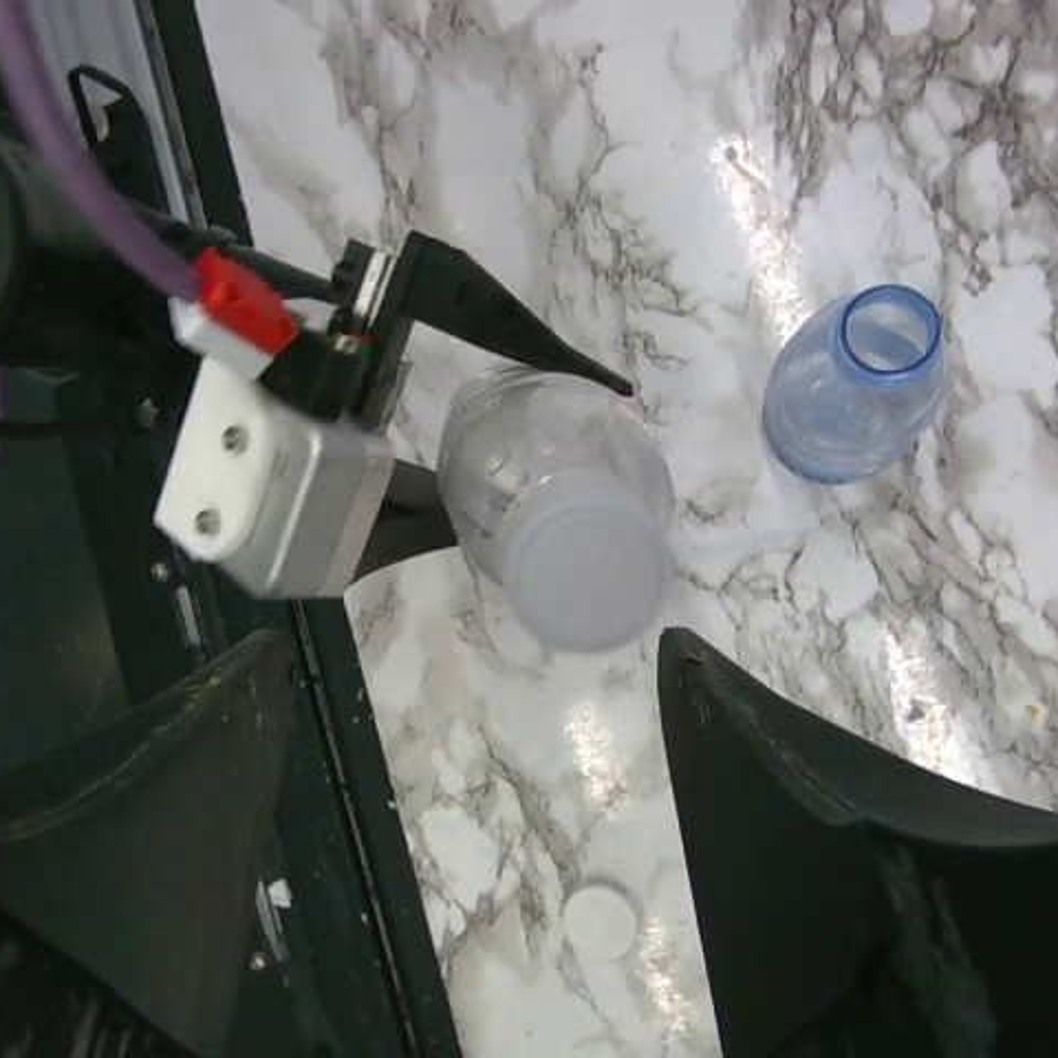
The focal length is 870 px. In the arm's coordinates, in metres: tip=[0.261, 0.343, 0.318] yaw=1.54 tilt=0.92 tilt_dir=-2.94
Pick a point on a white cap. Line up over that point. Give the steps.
White cap: pixel (587, 563)
Where the gripper would land: (670, 578)
Error right in the image ≈ 0.018 m (measured in the arm's xy plane; from this camera angle, the point appears left of the landing spot)
Error up in the image ≈ 0.015 m
Image right, in the arm's axes = (cos(yaw), sin(yaw)) = (cos(1.54), sin(1.54)) = (0.031, 1.000)
Image up, in the arm's axes = (-sin(yaw), cos(yaw)) = (-1.000, 0.031)
Move = error right × image right + error up × image up = 0.018 × (0.031, 1.000) + 0.015 × (-1.000, 0.031) = (-0.014, 0.018) m
Goal = tip + move = (0.261, 0.343) + (-0.014, 0.018) = (0.247, 0.361) m
Distance to move = √((-0.014)² + 0.018²) = 0.023 m
Already lined up (within 0.02 m)? 0.023 ≥ 0.02, so no
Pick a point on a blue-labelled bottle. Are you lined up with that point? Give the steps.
Blue-labelled bottle: pixel (851, 397)
Where the gripper would land: (670, 578)
Error right in the image ≈ 0.076 m
Error up in the image ≈ 0.065 m
Image right, in the arm's axes = (cos(yaw), sin(yaw)) = (cos(1.54), sin(1.54)) = (0.031, 1.000)
Image up, in the arm's axes = (-sin(yaw), cos(yaw)) = (-1.000, 0.031)
Move = error right × image right + error up × image up = 0.076 × (0.031, 1.000) + 0.065 × (-1.000, 0.031) = (-0.063, 0.078) m
Goal = tip + move = (0.261, 0.343) + (-0.063, 0.078) = (0.198, 0.421) m
Distance to move = √((-0.063)² + 0.078²) = 0.100 m
Lined up (within 0.02 m)? 0.100 ≥ 0.02, so no
